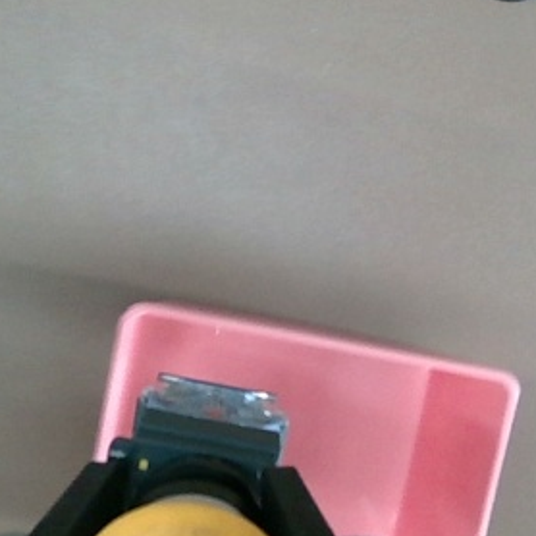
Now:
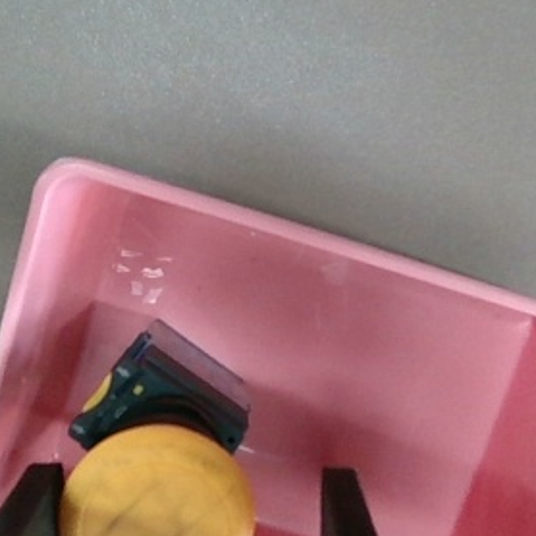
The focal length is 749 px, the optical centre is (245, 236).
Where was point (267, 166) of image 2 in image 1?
[245, 279]
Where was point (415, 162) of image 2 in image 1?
[341, 265]
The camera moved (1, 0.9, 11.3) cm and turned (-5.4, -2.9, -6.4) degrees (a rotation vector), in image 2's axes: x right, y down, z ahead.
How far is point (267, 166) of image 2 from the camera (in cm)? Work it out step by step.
Same point in image 1: (245, 279)
Lens distortion: small
Without the rotation = (245, 279) rotated by (5.4, 2.9, 6.4) degrees = (282, 210)
Parallax in y = 210 - 166 = 44 px
Pixels from centre = 210 - 236 = -26 px
Depth = (focal length * move down - pixels from centre * move ahead) / parallax = (749 * 0.9 - (-26) * 11.3) / 44 = (674.1 - (-293.8)) / 44 = 967.9 / 44 = 22.0 cm
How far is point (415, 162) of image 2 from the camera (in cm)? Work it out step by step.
Same point in image 1: (341, 265)
Lens distortion: small
Without the rotation = (341, 265) rotated by (5.4, 2.9, 6.4) degrees = (380, 207)
Parallax in y = 207 - 162 = 45 px
Pixels from centre = 207 - 236 = -29 px
Depth = (focal length * move down - pixels from centre * move ahead) / parallax = (749 * 0.9 - (-29) * 11.3) / 45 = (674.1 - (-327.7)) / 45 = 1001.8 / 45 = 22.3 cm
